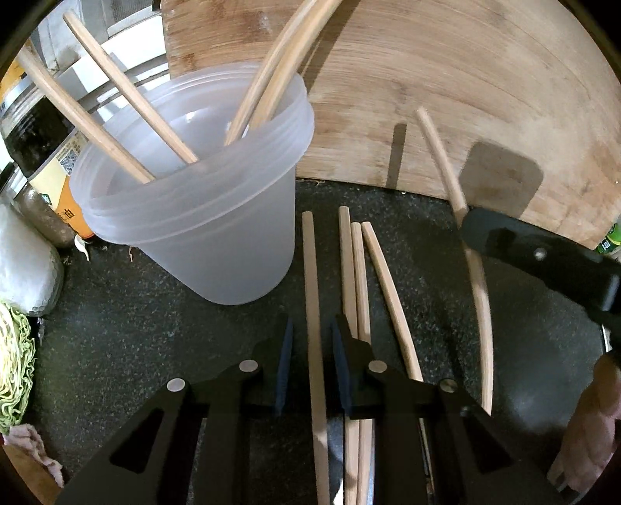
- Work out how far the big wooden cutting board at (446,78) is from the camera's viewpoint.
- 3.7 in, roughly.
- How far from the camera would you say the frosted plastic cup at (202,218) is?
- 2.2 in.
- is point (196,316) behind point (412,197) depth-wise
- no
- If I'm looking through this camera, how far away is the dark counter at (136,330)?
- 4.9 in, roughly.
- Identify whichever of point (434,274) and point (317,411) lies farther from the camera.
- I think point (434,274).
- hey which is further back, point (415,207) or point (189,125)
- Point (415,207) sits farther back.
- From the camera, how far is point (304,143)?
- Roughly 2.6 in from the viewpoint.
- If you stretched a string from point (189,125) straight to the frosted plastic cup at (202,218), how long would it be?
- Somewhere around 2.8 in.
